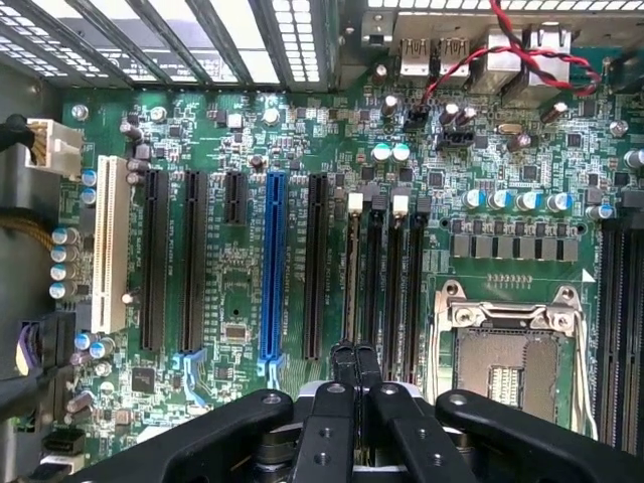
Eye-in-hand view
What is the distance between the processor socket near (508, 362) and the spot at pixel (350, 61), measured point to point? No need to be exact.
about 166mm
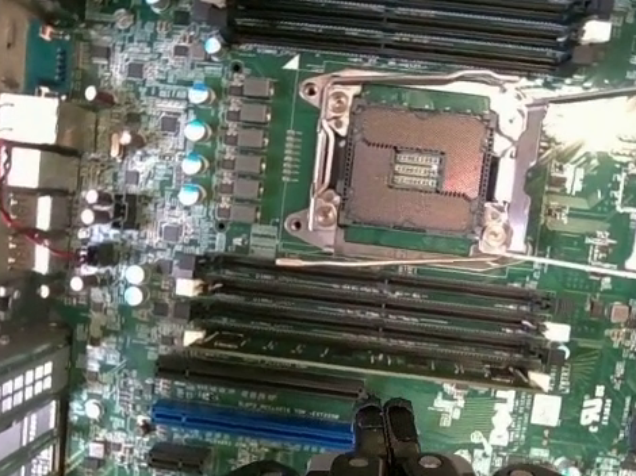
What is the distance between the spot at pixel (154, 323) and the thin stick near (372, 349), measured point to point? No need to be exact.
about 96mm
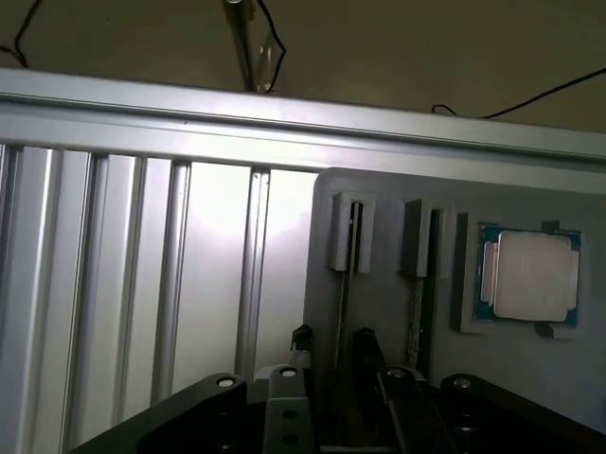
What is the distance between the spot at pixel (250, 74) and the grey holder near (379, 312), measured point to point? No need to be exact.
about 455mm
